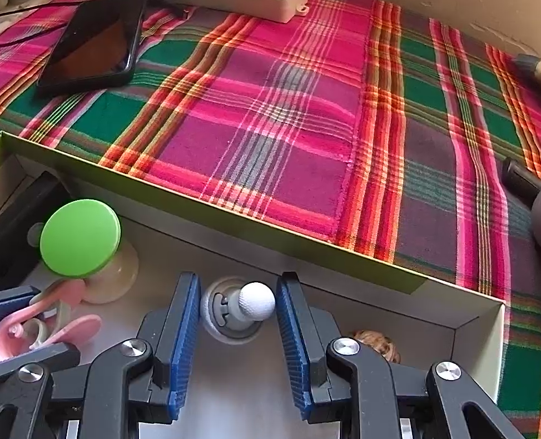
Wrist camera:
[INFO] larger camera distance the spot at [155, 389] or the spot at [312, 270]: The spot at [312, 270].
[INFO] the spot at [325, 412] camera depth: 7.1 cm.
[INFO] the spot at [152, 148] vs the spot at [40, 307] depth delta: 7.0 cm.
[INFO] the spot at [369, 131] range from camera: 19.9 cm.
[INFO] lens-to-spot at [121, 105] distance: 19.1 cm.
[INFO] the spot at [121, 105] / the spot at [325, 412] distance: 19.8 cm.
